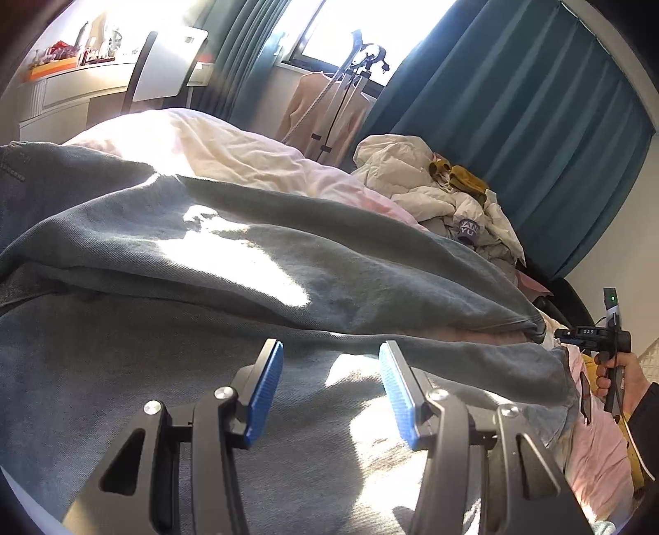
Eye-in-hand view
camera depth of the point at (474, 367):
23.2 cm
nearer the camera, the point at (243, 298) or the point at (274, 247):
The point at (243, 298)
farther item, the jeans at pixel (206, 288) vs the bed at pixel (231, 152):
The bed
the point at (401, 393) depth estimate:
8.5 cm
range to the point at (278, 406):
12.9 cm
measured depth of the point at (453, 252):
35.4 cm
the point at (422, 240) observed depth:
32.3 cm
